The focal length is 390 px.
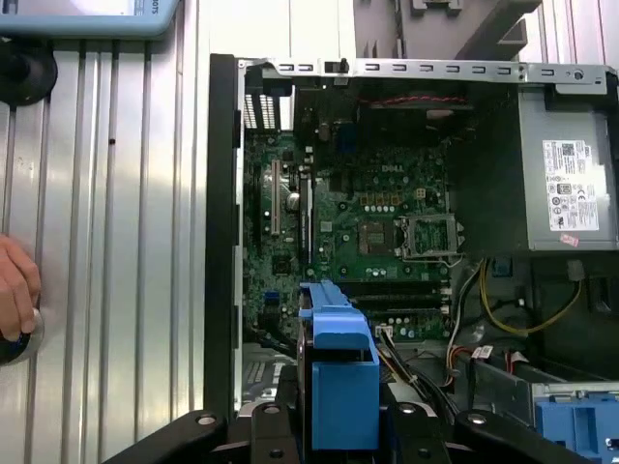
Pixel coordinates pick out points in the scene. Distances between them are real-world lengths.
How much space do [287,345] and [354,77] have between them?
250 mm

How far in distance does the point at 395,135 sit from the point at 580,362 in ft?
0.971

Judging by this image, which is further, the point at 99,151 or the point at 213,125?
the point at 99,151

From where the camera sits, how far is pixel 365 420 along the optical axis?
0.389 feet

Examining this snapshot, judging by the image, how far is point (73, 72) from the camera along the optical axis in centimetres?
47.5

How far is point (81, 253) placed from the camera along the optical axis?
0.449m

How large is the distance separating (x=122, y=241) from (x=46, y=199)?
0.347 ft

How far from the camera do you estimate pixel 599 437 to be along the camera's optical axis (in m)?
0.284

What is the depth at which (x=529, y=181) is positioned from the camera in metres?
0.318

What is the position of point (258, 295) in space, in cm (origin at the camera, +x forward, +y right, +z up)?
(43.5, -5.6, -6.5)

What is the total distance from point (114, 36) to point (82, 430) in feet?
1.516

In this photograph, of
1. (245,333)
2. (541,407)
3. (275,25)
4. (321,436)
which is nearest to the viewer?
(321,436)

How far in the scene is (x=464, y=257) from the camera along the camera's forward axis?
42.8 centimetres

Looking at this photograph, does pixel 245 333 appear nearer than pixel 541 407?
No

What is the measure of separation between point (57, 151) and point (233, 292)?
34.2cm

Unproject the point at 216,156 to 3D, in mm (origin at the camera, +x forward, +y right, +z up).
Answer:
(290, -70, 62)

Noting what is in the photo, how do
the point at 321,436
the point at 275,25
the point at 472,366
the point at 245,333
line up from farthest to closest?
the point at 275,25, the point at 245,333, the point at 472,366, the point at 321,436

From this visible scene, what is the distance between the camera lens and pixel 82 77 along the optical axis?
1.562ft

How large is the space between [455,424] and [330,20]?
51.3 cm

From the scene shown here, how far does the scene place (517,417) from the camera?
0.313 meters

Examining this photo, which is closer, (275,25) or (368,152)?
(368,152)

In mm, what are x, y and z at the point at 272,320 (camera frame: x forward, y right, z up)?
(425, -39, -92)

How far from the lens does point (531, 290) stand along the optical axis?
18.12 inches
